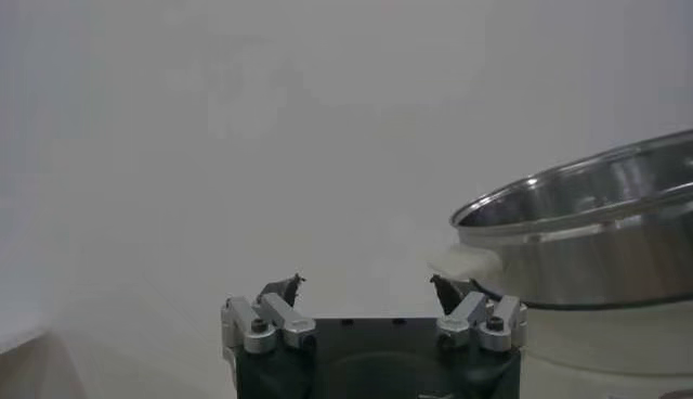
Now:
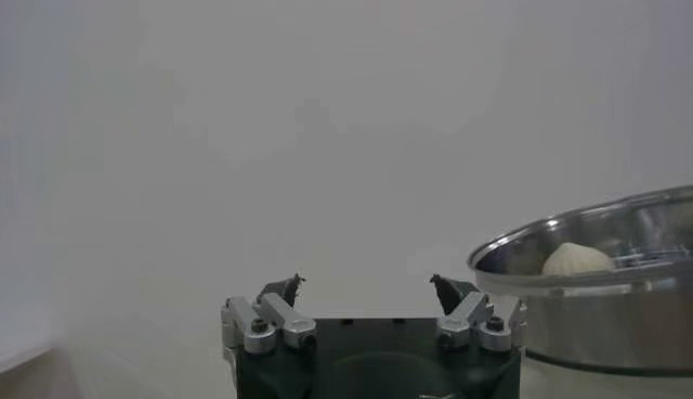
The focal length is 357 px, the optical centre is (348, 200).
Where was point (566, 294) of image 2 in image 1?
[543, 239]
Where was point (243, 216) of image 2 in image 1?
[227, 192]
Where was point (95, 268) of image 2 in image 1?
[81, 251]
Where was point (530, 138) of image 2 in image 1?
[509, 101]
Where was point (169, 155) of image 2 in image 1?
[147, 133]
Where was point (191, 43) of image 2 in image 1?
[161, 16]
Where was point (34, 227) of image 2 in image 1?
[12, 213]
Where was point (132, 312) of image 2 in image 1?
[122, 293]
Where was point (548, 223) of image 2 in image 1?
[528, 182]
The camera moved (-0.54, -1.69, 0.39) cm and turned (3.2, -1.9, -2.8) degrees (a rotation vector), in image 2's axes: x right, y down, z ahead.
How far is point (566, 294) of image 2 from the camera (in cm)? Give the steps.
Match in image 1: (543, 239)
Lens distortion: small
Without the rotation = (543, 239) rotated by (-3.2, 1.9, 2.8) degrees = (558, 270)
Disparity in y = 270 - 294 = -24 px
Pixels from centre = 270 - 200 = 70 px
Depth = (focal length · move down - pixels from centre · move ahead) / disparity = (357 · (-1.69) - 70 · 0.39) / (-24) = (-603.33 - 27.3) / (-24) = -630.63 / (-24) = 26.3 cm
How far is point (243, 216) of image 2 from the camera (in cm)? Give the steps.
Match in image 1: (227, 192)
Lens distortion: small
Without the rotation = (227, 192) rotated by (-3.2, 1.9, 2.8) degrees = (240, 206)
Disparity in y = 206 - 216 = -10 px
Pixels from centre = 206 - 200 = 6 px
Depth = (focal length · move down - pixels from centre · move ahead) / disparity = (357 · (-1.69) - 6 · 0.39) / (-10) = (-603.33 - 2.34) / (-10) = -605.67 / (-10) = 60.6 cm
